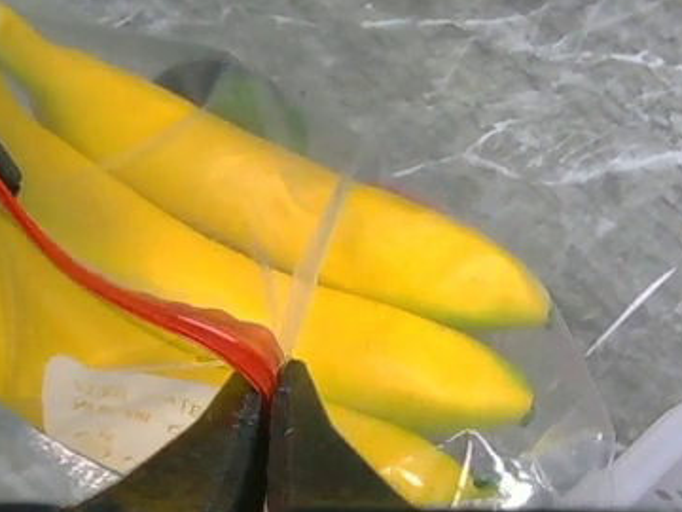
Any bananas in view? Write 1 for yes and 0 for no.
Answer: 1
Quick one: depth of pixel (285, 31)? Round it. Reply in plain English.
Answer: Measured from the camera, pixel (285, 31) is 38 centimeters away.
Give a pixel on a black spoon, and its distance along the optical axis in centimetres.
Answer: This photo doesn't show any black spoon.
